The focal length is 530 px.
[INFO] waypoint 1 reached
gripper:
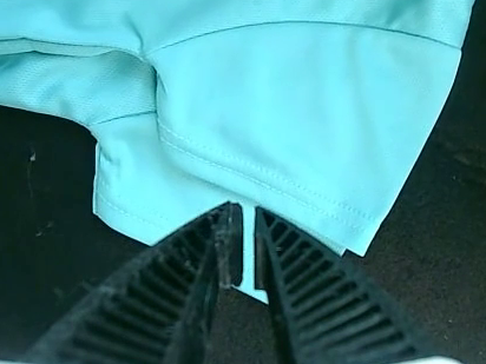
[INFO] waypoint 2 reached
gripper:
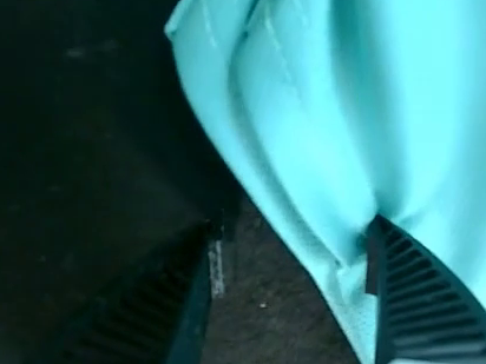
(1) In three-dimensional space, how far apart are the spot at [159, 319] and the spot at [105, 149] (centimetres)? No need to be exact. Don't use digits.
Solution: four centimetres
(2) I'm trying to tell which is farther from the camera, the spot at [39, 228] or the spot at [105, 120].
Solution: the spot at [39, 228]
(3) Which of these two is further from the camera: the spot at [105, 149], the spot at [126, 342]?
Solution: the spot at [105, 149]
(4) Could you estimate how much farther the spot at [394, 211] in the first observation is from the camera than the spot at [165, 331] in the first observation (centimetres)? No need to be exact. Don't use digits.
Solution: sixteen centimetres
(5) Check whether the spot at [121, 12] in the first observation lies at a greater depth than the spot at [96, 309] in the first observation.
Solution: yes
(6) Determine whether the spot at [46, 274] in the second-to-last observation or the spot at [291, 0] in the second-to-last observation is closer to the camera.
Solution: the spot at [291, 0] in the second-to-last observation
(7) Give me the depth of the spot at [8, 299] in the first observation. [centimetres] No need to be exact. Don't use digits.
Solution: twenty-six centimetres
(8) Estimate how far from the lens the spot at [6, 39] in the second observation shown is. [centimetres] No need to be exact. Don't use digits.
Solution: eleven centimetres
